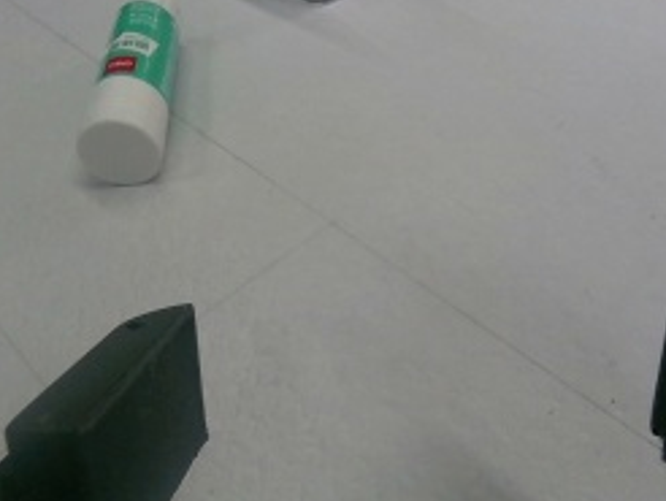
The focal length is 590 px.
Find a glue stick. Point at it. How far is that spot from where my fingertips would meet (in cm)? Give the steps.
Where the fingertips would meet: pixel (421, 339), depth ≈ 11.2 cm
Glue stick: pixel (134, 88), depth ≈ 19.1 cm
Ahead = object depth - fingertip depth = 19.1 - 11.2 = 7.9 cm
Right of the fingertips ≈ -8.8 cm
Down from the fingertips ≈ -7.7 cm
Total distance = sqrt(ahead^2 + right^2 + down^2) = sqrt(7.9^2 + (-8.8)^2 + (-7.7)^2) = 14.1 cm
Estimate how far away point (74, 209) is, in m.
0.191
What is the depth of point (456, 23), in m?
0.270
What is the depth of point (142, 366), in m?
0.077
